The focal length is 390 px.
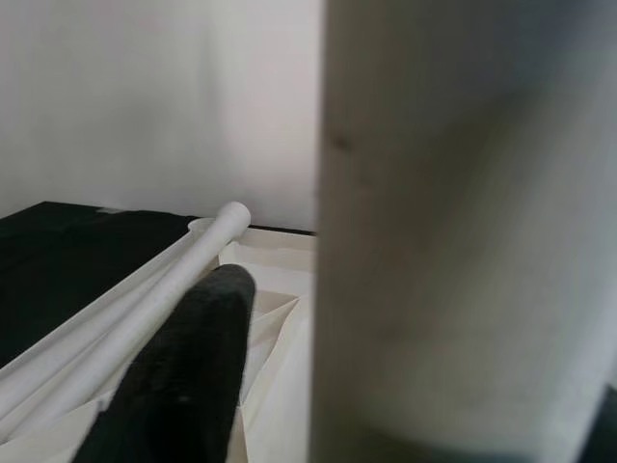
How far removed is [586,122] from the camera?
7.8cm

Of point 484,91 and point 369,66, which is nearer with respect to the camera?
point 484,91

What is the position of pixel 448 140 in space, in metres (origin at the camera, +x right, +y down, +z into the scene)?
(0.031, -0.020, 0.088)

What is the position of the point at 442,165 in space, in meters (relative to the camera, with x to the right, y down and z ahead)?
(0.031, -0.015, 0.091)

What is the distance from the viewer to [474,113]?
0.08m

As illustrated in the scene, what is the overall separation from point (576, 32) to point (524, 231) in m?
0.04

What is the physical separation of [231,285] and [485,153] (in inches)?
2.50

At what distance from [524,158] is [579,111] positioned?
0.042ft

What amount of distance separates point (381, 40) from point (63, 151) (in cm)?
81.6

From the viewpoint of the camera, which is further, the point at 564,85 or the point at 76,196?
the point at 76,196

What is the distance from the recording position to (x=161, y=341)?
0.07 metres

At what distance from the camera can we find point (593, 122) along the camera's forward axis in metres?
0.08

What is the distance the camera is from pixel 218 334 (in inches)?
2.95

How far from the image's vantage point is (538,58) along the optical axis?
0.07 m

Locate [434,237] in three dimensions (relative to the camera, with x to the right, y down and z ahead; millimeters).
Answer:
(31, 2, 99)

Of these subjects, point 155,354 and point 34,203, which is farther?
point 34,203

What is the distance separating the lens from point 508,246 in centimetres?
9.2

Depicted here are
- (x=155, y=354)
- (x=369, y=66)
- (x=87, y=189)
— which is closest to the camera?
(x=155, y=354)

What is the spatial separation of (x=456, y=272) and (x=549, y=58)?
0.165ft

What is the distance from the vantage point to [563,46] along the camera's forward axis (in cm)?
7.3

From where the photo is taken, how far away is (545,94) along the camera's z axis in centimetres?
7.7

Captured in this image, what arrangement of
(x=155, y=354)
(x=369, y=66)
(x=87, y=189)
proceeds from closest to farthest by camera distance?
(x=155, y=354) < (x=369, y=66) < (x=87, y=189)
